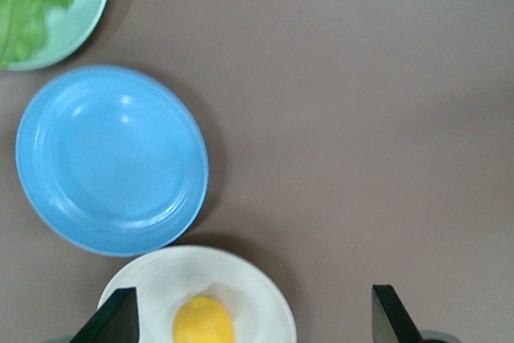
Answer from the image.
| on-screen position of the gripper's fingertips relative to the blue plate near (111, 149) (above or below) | below |
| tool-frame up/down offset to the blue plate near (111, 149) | up 30 mm |
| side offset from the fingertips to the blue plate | left 163 mm |
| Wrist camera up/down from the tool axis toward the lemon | down |
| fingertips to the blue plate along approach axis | 253 mm |
